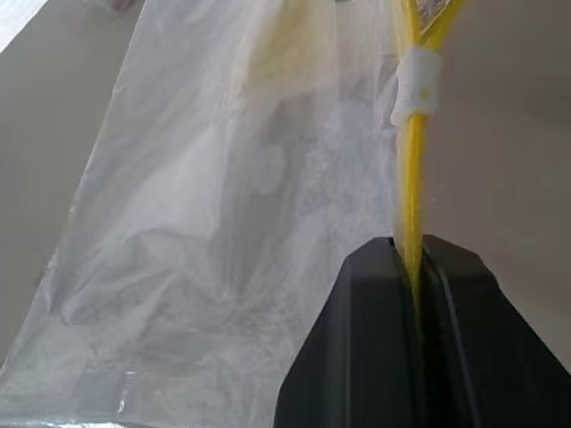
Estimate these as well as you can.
Q1. Work out how far the yellow strip at x=408, y=161 is from the camera's viewpoint. In centimetres, please.
A1. 8.7 centimeters

Q2. Work out how far point x=382, y=262 is from the camera's viewpoint. In centimetres, please.
A2. 7.8 centimeters

Q3. Work out how far point x=402, y=350 is from the camera's viewpoint. In centimetres, please.
A3. 6.6 centimeters

Q4. Work out how far point x=471, y=304 is from the camera's viewpoint. In centimetres, please.
A4. 7.1 centimeters

